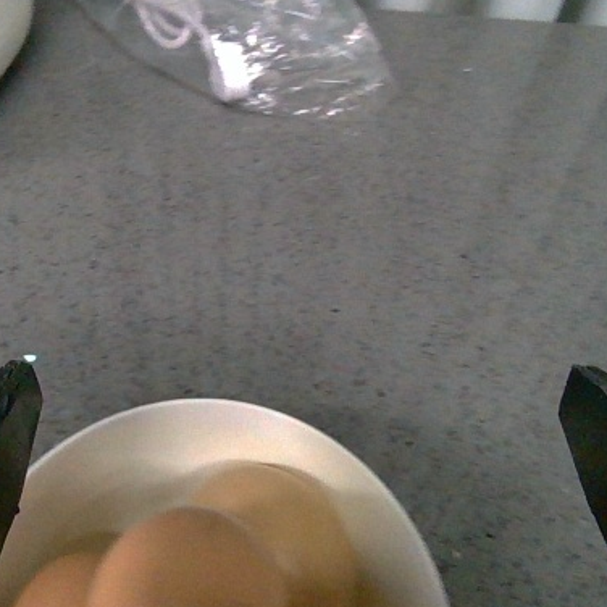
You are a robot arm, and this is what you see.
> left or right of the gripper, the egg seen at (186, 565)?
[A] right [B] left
B
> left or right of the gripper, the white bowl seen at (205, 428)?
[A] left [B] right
A
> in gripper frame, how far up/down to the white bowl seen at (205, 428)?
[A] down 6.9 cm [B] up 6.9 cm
A
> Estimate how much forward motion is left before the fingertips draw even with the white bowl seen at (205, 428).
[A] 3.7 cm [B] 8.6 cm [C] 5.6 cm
C
